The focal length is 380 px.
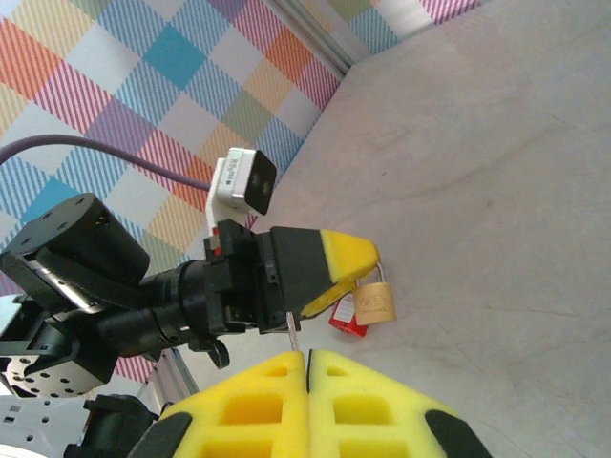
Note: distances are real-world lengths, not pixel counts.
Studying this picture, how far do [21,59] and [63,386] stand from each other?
58.4 cm

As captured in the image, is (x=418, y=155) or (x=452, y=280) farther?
(x=418, y=155)

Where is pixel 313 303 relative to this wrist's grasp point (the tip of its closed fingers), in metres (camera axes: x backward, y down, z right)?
(-0.138, 0.010, 0.006)

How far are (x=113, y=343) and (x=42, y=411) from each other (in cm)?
19.8

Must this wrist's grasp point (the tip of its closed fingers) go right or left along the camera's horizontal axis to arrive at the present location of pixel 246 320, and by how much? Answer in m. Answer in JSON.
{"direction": "left", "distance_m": 0.035}

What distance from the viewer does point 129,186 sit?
0.689m

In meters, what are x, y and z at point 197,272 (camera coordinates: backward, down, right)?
(-0.254, 0.028, -0.070)

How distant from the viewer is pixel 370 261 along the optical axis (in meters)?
0.237

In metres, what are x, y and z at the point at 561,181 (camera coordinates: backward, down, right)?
(-0.306, -0.040, 0.215)

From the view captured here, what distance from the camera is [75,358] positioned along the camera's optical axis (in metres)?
0.247

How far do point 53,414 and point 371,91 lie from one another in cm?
66.0

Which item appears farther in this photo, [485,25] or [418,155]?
[485,25]

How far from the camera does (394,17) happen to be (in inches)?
27.12

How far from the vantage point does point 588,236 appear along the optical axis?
26.7cm

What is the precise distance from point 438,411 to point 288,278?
0.172 m

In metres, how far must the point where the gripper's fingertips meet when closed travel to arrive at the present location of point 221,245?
0.146

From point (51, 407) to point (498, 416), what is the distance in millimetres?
412

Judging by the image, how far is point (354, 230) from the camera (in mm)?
488

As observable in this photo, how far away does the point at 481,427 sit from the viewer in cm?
25.2

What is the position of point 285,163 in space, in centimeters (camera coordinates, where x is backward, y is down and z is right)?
(-83.9, -14.9, -3.4)

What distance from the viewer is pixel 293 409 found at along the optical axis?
0.064 m

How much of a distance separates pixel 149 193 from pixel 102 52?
10.02 inches

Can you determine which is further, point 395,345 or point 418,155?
point 418,155

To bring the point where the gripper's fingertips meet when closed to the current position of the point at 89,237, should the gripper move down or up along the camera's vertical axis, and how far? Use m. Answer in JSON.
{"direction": "up", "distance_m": 0.031}

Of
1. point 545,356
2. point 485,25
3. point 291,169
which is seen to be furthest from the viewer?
point 291,169

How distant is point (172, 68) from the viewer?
0.707 metres

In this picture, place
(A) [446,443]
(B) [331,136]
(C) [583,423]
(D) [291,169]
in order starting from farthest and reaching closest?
(D) [291,169] → (B) [331,136] → (C) [583,423] → (A) [446,443]
